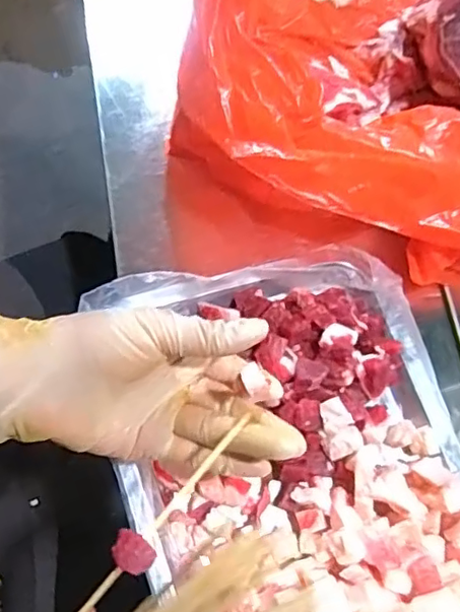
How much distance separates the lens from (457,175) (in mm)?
374

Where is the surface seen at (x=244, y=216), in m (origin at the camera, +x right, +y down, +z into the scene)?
(0.008, -0.060, 0.435)

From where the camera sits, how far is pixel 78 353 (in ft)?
0.856

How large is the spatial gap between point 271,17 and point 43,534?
0.461 m

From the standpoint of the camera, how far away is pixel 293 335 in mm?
366

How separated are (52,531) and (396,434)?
30.6cm

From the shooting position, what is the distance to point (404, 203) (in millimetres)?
382

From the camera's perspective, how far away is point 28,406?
263mm

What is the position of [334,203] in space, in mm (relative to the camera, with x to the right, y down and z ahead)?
(63, -61, 389)

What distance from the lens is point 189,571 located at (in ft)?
1.076

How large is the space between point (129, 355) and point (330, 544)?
168mm

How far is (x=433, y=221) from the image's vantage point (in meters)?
0.389

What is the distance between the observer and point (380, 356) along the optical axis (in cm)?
37.4

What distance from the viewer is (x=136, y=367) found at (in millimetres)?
270

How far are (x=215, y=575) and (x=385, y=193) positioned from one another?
0.250 meters

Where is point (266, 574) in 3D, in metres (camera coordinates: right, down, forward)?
(0.020, 0.157, 0.329)
